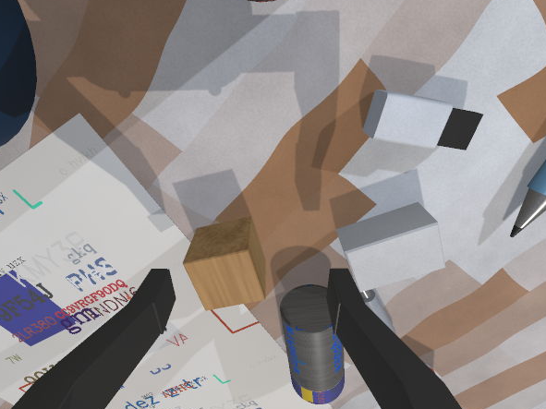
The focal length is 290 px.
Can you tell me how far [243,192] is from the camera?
143 millimetres

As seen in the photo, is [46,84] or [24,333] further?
[24,333]

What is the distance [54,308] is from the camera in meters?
0.177

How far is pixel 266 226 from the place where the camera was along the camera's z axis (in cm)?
15.2

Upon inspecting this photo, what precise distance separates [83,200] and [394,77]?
0.154 m

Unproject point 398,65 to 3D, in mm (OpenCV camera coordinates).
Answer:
(51, -56, 118)

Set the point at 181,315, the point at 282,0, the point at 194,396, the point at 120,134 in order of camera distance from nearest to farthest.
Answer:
the point at 282,0 → the point at 120,134 → the point at 181,315 → the point at 194,396

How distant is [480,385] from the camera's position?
8.59 inches

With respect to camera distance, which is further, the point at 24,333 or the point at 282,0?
the point at 24,333

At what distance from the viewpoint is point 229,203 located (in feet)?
0.477

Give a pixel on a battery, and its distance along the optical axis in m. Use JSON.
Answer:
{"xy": [312, 344], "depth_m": 0.146}

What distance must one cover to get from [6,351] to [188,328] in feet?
0.417

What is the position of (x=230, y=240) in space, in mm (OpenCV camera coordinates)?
(-19, 16, 133)

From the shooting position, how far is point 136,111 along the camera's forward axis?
4.88 inches

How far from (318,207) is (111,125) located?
0.103 meters

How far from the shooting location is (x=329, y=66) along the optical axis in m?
0.117

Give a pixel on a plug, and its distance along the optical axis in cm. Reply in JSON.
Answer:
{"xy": [376, 306], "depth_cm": 16.8}

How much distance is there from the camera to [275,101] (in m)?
0.123

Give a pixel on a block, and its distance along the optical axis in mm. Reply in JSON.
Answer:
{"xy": [226, 264], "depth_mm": 126}
